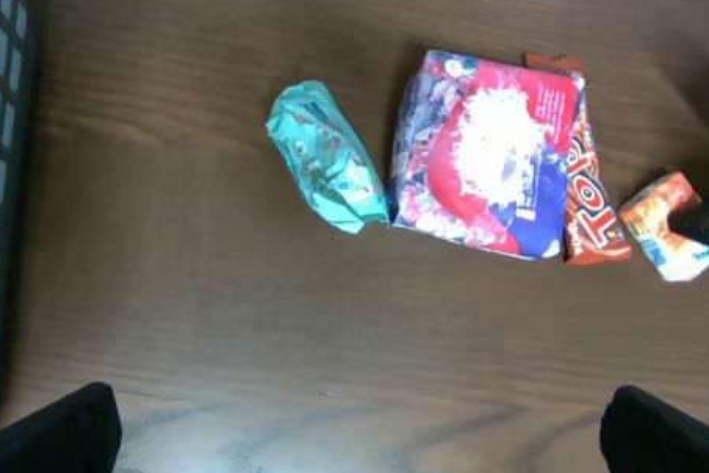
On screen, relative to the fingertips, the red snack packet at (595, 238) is higher.
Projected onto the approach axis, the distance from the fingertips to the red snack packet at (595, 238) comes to 28 cm.
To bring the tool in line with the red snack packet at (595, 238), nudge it right.
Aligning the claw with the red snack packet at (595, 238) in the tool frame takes 18 cm right and 10 cm down.
